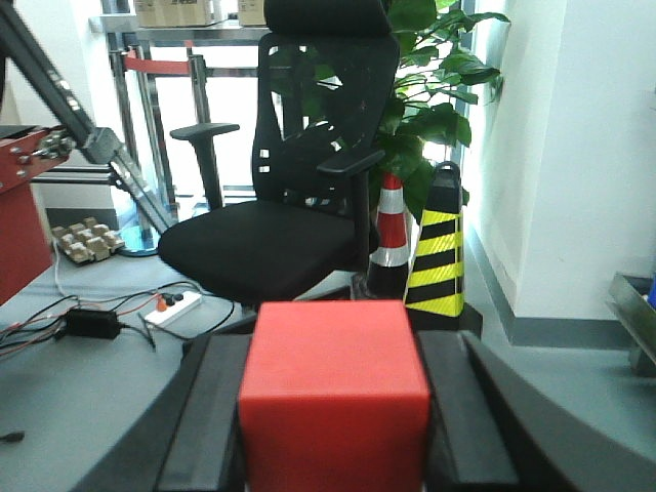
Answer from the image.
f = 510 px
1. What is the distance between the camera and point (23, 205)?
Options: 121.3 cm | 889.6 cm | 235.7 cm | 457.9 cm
121.3 cm
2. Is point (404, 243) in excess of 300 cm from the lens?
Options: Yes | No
No
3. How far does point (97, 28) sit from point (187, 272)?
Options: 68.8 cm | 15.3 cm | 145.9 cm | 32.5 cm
145.9 cm
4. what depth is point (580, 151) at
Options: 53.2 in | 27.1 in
53.2 in
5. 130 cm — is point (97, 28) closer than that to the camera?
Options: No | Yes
No
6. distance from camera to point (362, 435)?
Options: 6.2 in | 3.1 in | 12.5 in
3.1 in
